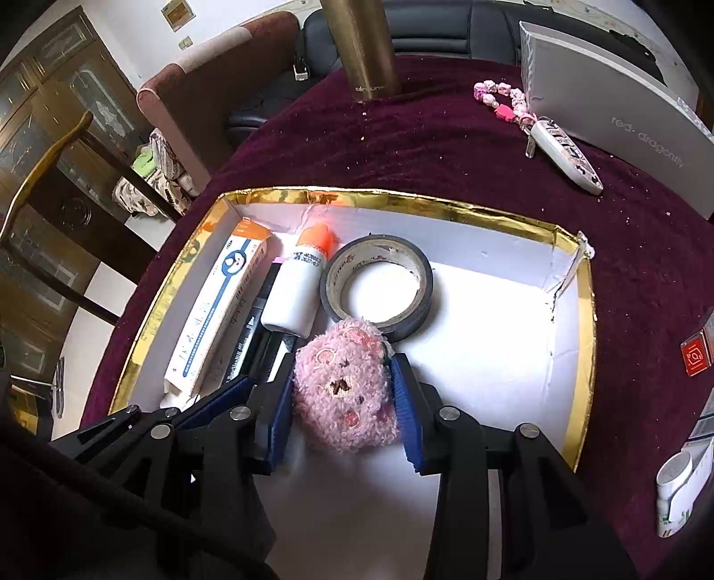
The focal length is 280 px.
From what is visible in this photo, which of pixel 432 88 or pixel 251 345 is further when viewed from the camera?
pixel 432 88

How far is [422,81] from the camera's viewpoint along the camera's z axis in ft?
0.879

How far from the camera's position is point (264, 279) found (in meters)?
0.177

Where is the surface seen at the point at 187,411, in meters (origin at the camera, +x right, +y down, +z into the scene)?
(-0.069, 0.053, 0.100)

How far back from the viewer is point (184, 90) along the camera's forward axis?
717 millimetres

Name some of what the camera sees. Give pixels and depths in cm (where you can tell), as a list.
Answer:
- dark red tablecloth (446, 151): 19.4 cm
- beaded keychain (529, 118): 16.8 cm
- grey box (611, 111)
- pink plush toy (344, 392): 9.8 cm

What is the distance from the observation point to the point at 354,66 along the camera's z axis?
23.6 centimetres

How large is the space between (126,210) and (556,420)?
2918 mm

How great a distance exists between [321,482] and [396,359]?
0.074 meters

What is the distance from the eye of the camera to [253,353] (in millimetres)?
143

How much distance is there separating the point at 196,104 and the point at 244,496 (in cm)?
124.5

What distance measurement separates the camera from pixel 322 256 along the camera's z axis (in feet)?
0.496

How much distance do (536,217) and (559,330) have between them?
85mm

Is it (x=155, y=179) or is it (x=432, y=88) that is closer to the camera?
(x=432, y=88)

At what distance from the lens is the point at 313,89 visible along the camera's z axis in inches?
12.69

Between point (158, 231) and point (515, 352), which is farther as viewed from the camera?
point (158, 231)

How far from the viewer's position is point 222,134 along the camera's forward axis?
3.222 ft

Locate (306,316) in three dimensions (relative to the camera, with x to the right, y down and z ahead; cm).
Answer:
(-1.8, 1.2, 13.7)
